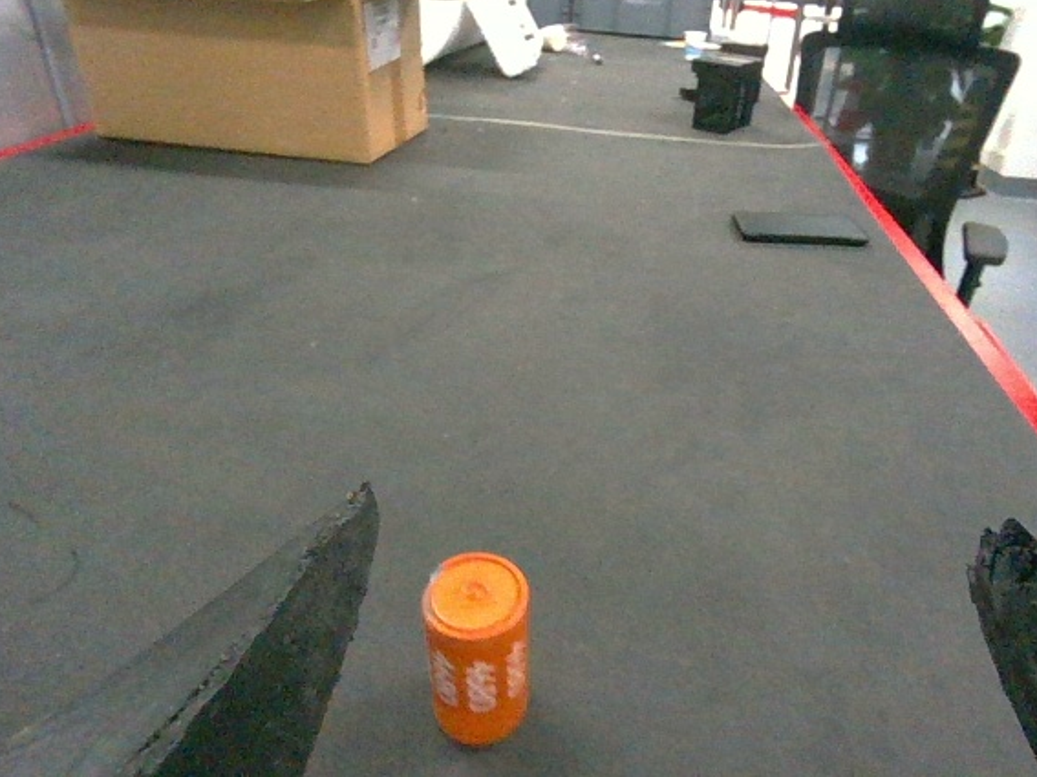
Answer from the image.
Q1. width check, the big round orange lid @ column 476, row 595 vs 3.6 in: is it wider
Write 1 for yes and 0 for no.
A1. 0

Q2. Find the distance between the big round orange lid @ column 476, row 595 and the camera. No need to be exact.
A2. 12 in

